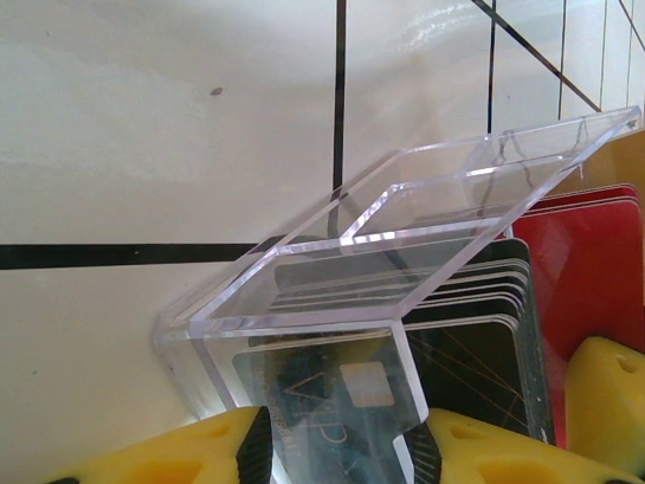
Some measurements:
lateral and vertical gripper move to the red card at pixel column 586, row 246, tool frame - Right 55 mm, then up 28 mm.
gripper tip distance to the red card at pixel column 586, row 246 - 67 mm.
